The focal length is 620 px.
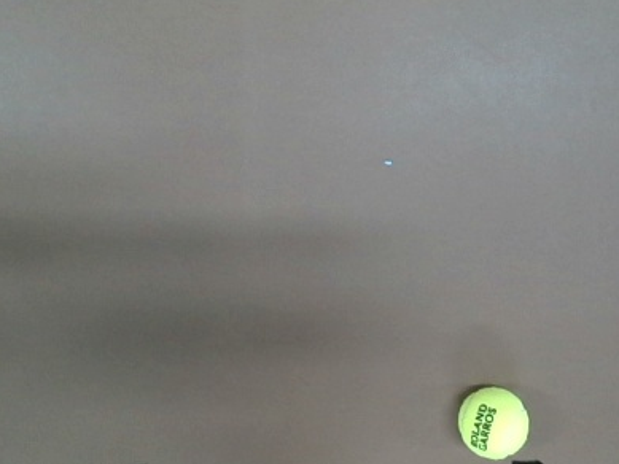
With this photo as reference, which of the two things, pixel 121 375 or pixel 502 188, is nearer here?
pixel 502 188

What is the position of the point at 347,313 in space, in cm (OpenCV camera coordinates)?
(4.0, 8.4, 62.6)

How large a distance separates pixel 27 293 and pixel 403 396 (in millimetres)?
403

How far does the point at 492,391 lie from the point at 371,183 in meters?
0.237

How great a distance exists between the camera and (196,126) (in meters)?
0.614

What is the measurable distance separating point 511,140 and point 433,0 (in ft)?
0.494

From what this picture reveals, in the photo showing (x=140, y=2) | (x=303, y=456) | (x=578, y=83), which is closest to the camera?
(x=578, y=83)

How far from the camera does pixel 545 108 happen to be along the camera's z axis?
572 mm

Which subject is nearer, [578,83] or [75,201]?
[578,83]

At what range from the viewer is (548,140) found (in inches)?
22.69

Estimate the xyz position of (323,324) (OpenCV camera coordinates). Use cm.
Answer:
(1.5, 9.5, 63.0)

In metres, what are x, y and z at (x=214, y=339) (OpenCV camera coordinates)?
(-0.097, 0.111, 0.646)

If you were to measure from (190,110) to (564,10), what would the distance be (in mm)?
367

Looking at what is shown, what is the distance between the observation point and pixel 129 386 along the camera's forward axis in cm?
66.5

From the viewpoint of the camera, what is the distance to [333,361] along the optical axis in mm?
635

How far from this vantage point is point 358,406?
25.18 inches

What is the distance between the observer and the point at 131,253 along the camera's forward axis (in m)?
0.642

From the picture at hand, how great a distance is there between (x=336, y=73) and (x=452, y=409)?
1.181 feet

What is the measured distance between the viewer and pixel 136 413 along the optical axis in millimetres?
669

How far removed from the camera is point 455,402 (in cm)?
62.7

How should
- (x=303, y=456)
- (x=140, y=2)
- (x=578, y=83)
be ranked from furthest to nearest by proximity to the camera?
(x=303, y=456) → (x=140, y=2) → (x=578, y=83)

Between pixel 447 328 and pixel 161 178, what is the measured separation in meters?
0.323
